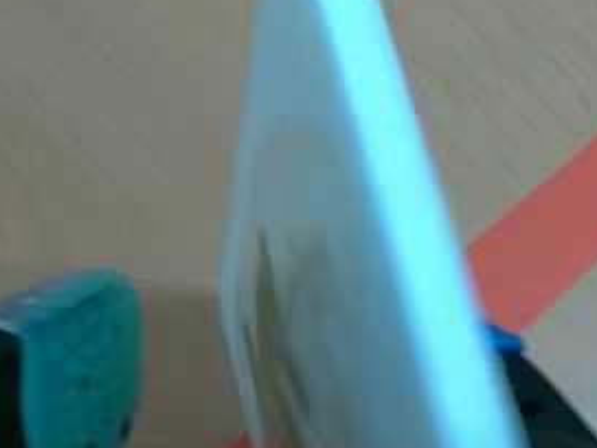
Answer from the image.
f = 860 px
what is distance of the spot at (16, 66) to the camera
Answer in millimeters.

184

Range to the spot at (95, 176)? Answer in millimeters.

174

how far away is the spot at (25, 165) from the spot at (95, 176)
Answer in millimeters.

14

